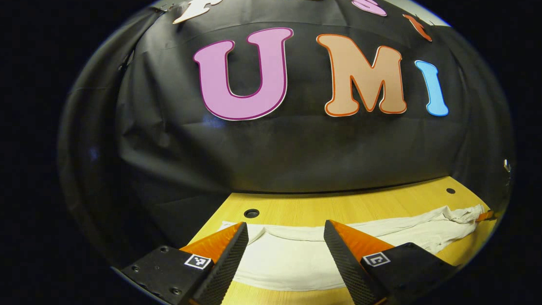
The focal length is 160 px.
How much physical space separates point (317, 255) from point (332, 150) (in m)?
0.330

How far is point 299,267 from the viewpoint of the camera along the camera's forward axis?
246 millimetres

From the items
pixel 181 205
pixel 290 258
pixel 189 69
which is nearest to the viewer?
pixel 290 258

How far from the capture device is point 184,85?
1.329ft

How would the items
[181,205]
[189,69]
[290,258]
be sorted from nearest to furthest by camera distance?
[290,258]
[189,69]
[181,205]

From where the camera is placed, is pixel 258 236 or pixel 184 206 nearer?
pixel 258 236

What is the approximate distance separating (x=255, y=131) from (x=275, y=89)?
146mm

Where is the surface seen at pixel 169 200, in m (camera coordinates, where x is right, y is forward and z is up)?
(-0.420, 0.512, -0.217)

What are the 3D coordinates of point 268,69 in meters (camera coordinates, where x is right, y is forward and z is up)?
(-0.012, 0.357, 0.247)

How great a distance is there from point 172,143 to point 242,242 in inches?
20.05

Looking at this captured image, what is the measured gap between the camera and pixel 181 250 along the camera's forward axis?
72 millimetres

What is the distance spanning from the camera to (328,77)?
34.6 cm

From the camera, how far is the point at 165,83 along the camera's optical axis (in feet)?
1.329

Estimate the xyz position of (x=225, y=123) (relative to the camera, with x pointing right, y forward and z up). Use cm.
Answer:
(-13.6, 44.6, 9.9)

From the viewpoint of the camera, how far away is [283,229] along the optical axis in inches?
14.54

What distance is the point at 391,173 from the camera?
0.424 meters

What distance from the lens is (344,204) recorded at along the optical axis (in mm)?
445

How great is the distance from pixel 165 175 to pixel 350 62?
753 mm

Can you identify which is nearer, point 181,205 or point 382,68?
point 382,68

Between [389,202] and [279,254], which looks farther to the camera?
[389,202]

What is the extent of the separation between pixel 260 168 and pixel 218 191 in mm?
228

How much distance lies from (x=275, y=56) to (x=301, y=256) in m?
0.563

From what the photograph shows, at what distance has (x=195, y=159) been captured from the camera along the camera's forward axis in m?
0.517
